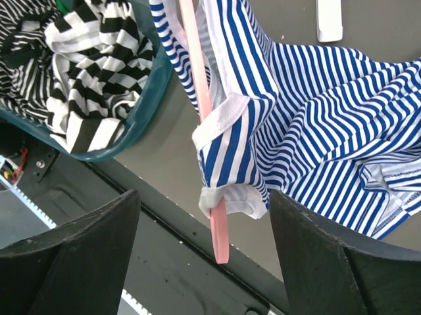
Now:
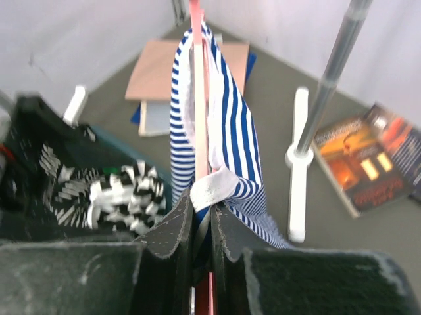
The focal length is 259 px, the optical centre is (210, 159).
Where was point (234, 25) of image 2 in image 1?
out of view
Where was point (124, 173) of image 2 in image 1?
[81, 3]
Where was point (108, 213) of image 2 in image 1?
[78, 62]
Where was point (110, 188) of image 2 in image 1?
[69, 27]
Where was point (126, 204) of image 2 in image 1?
[97, 47]
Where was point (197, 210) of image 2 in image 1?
moved
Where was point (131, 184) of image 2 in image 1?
[94, 17]
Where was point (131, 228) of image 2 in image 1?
[106, 68]
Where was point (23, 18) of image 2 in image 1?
out of view
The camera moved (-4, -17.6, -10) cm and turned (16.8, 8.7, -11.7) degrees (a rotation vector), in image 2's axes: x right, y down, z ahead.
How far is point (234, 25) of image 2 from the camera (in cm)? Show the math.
In image 1: out of view, so can't triangulate
Depth by eye ≈ 76.0 cm
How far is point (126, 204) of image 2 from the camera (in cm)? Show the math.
In image 1: (97, 47)
Lens distortion: small
Corrected for the turn = (97, 47) rotated by (-16.8, -8.7, 11.7) degrees = (78, 101)
Parallax in y = 101 - 204 = -103 px
Pixels from centre = 101 - 159 = -58 px
Depth = (focal length · move down - pixels from centre · move ahead) / parallax = (259 · (-17.6) - (-58) · (-10)) / (-103) = (-4558.4 - 580) / (-103) = -5138.4 / (-103) = 49.9 cm
